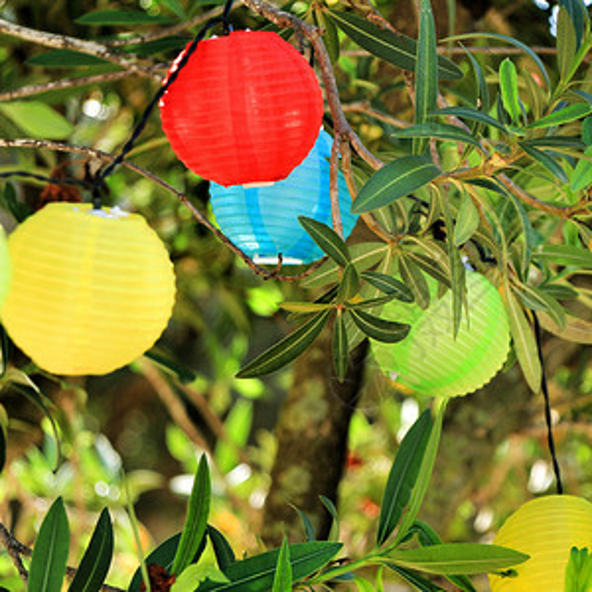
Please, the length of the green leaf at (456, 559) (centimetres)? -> 7.3cm
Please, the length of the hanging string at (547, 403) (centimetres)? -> 10.9cm
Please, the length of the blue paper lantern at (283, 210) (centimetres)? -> 6.9cm
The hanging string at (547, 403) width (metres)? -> 0.003m
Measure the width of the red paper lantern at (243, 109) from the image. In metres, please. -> 0.079m
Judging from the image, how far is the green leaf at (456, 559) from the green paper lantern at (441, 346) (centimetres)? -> 12.1cm
